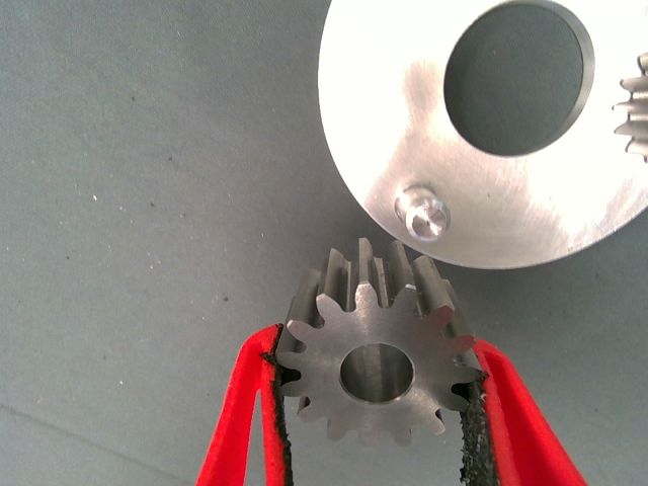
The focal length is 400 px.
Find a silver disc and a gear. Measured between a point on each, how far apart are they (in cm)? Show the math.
Silver disc: at (532, 208), depth ≈ 14.6 cm
Gear: at (377, 341), depth ≈ 7.8 cm
Gap in the image plane ≈ 7.4 cm
Depth gap = 14.6 - 7.8 = 6.8 cm
Straight-line distance = √(gap in the image plane² + depth gap²) = √(7.4² + 6.8²) = 10.0 cm
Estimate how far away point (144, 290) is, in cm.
17.1
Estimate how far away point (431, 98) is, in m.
0.135
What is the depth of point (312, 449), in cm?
19.5
